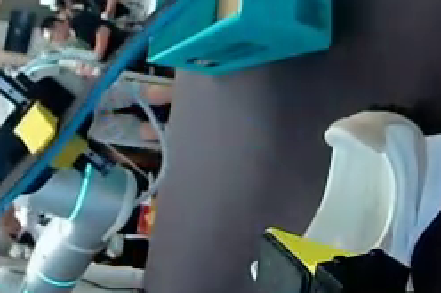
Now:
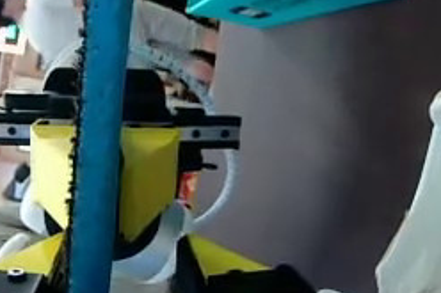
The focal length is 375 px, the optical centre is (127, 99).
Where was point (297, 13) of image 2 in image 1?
[241, 63]
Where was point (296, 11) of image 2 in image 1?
[239, 61]
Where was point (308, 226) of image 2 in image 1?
[253, 238]
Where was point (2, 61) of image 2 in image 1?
out of view
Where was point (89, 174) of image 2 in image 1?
moved
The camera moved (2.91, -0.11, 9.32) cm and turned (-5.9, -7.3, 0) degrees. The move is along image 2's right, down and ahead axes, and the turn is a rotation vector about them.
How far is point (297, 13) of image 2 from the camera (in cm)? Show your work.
In image 1: (241, 63)
Lens distortion: too large to triangulate
Depth by eye ≈ 46.7 cm
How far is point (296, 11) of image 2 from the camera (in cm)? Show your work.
In image 1: (239, 61)
Lens distortion: too large to triangulate
Depth by eye ≈ 46.3 cm
